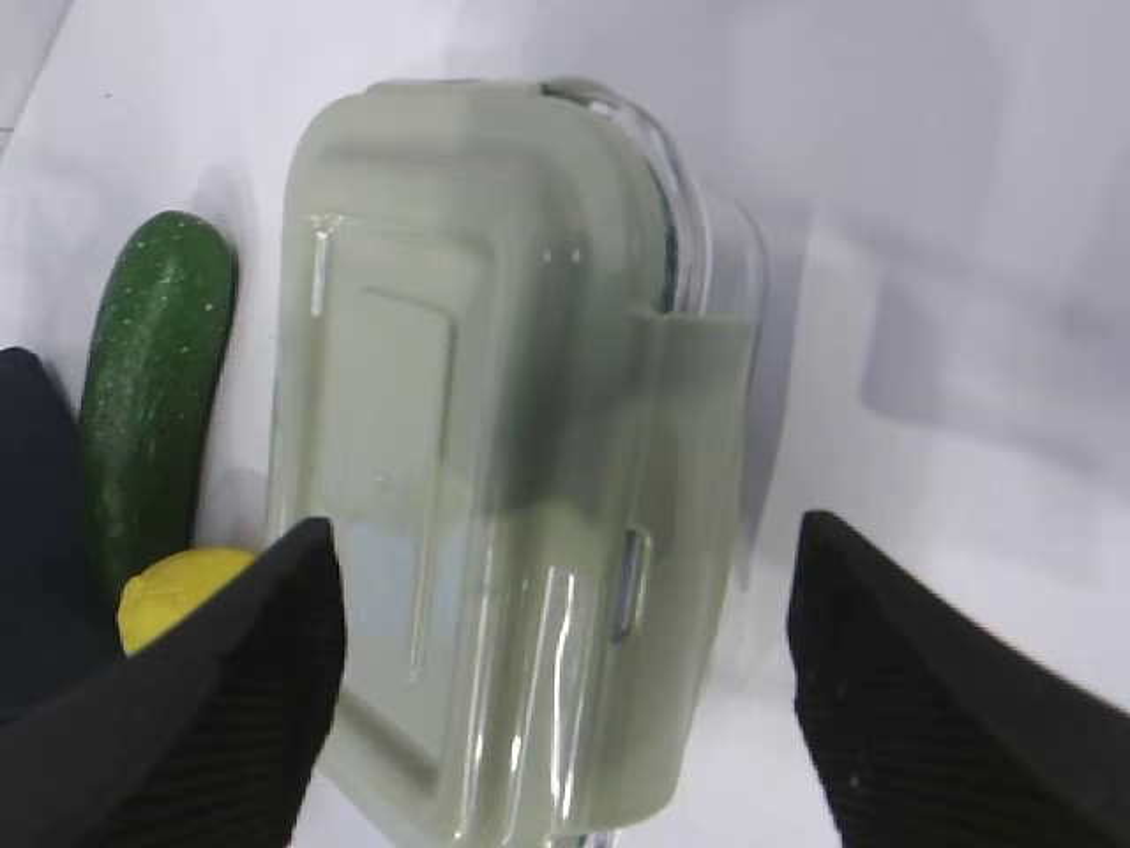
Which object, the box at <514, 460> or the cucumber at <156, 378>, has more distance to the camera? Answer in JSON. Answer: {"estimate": "cucumber"}
